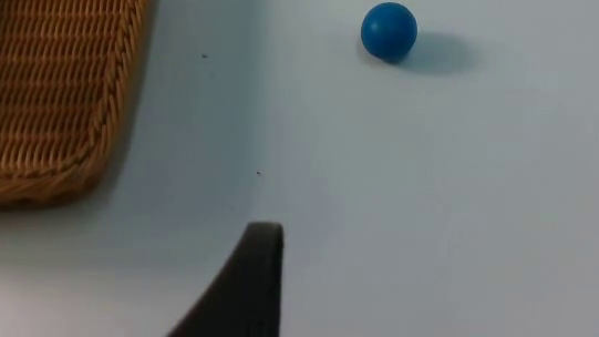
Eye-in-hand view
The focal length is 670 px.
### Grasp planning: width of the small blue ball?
0.040 metres

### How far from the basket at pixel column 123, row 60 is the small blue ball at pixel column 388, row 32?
0.185 metres

